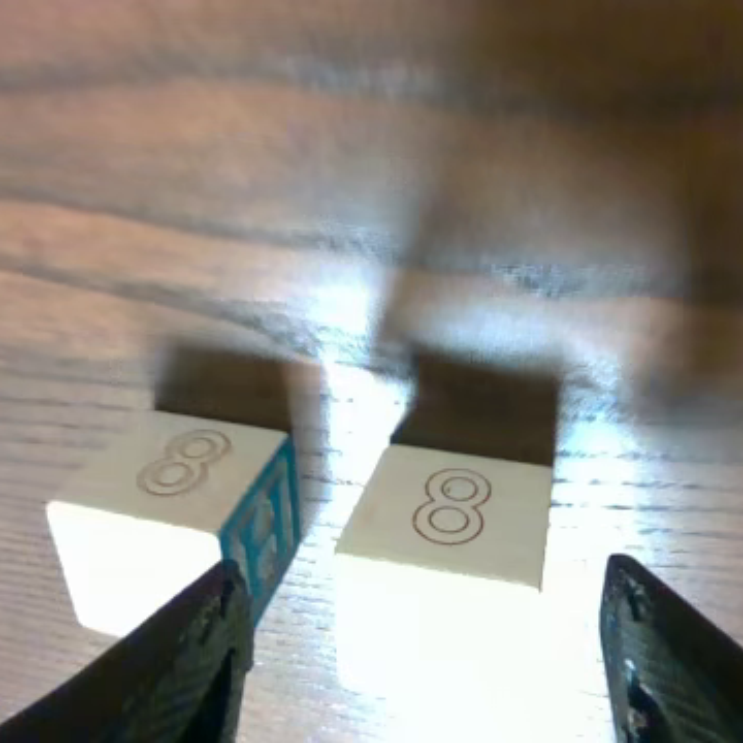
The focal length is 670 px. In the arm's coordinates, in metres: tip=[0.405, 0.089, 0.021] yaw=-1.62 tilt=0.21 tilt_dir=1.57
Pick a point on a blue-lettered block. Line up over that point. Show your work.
Blue-lettered block: pixel (178, 502)
Going straight down, the gripper lands at: (416, 598)
Offset right in the image ≈ -0.040 m
Offset up in the image ≈ 0.007 m
Image right, in the arm's axes = (cos(yaw), sin(yaw)) = (cos(-1.62), sin(-1.62)) = (-0.049, -0.999)
Image up, in the arm's axes = (-sin(yaw), cos(yaw)) = (0.999, -0.049)
Move = offset right · image right + offset up · image up = -0.040 · (-0.049, -0.999) + 0.007 · (0.999, -0.049) = (0.009, 0.040) m
Goal = tip + move = (0.405, 0.089) + (0.009, 0.040) = (0.414, 0.129) m
Distance to move = √(0.009² + 0.040²) = 0.041 m
Lined up to begin with (within 0.02 m)? 0.041 ≥ 0.02, so no
